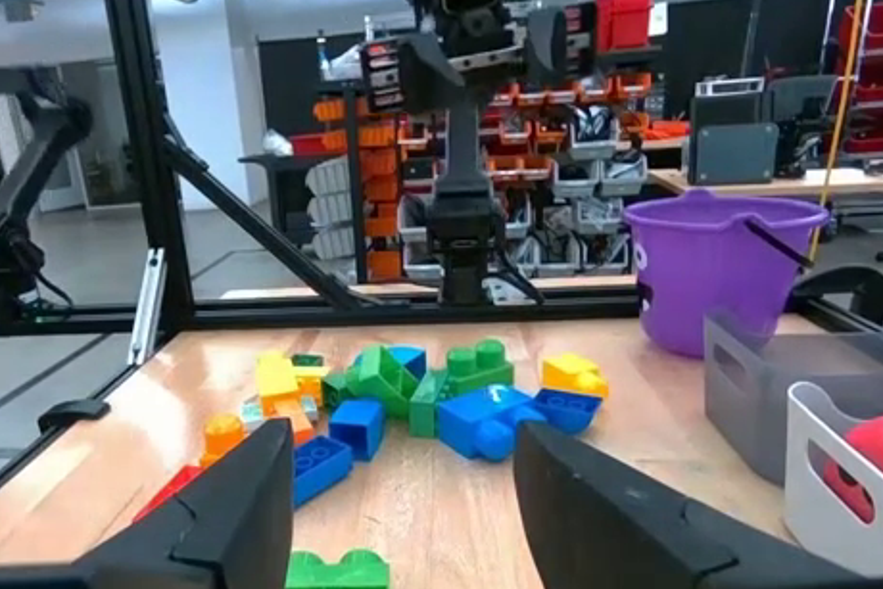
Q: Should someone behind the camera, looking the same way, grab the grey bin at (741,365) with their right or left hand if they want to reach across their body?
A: left
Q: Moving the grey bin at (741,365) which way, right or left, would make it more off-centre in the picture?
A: right
